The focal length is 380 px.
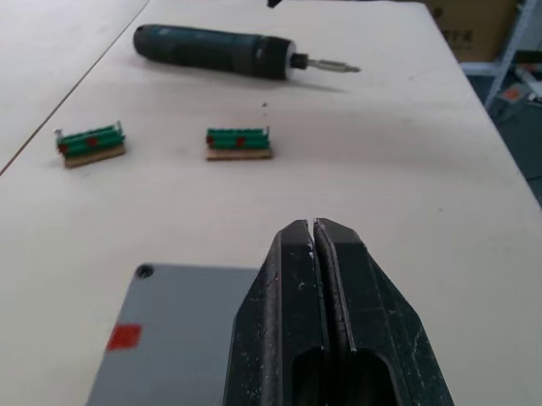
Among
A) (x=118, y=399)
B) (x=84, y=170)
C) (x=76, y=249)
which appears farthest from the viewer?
(x=84, y=170)

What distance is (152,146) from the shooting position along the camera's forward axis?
302 mm

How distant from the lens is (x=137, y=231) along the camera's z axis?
241 mm

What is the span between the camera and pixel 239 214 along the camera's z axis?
25.1 cm

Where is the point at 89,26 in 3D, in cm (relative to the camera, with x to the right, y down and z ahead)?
(-22.8, -22.2, 47.7)

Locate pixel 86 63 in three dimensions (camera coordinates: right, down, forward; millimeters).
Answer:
(-197, -149, 406)

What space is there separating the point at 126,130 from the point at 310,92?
6.70 inches

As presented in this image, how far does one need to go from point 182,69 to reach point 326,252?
14.46 inches

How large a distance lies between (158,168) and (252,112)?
101mm

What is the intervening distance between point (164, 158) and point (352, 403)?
25.8cm

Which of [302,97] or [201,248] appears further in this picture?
[302,97]

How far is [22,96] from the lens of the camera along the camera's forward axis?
35.6cm

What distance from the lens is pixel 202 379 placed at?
124 millimetres

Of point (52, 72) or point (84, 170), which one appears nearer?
point (84, 170)

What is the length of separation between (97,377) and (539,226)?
0.879ft

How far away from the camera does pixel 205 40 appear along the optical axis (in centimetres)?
37.4

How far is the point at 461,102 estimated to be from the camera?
0.358 m

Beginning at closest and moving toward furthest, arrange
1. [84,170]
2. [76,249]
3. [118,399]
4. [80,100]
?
[118,399] → [76,249] → [84,170] → [80,100]

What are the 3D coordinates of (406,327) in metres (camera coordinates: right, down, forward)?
(0.022, 0.020, 0.062)

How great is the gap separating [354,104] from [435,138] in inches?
3.10

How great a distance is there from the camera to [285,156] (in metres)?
0.294

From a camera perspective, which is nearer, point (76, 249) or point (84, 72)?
point (76, 249)

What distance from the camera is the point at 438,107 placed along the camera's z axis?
0.352 meters
